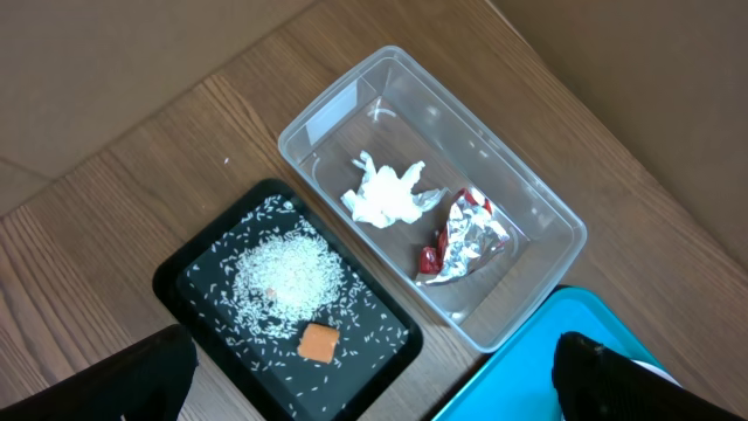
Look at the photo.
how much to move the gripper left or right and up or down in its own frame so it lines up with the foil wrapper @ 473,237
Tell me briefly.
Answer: Move the gripper 115 mm right and 151 mm down.
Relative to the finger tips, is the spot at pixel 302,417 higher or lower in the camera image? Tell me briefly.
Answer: The spot at pixel 302,417 is lower in the camera image.
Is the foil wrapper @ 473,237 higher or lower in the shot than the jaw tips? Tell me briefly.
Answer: The foil wrapper @ 473,237 is higher in the shot.
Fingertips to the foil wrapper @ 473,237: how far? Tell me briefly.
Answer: The gap is 367 mm.
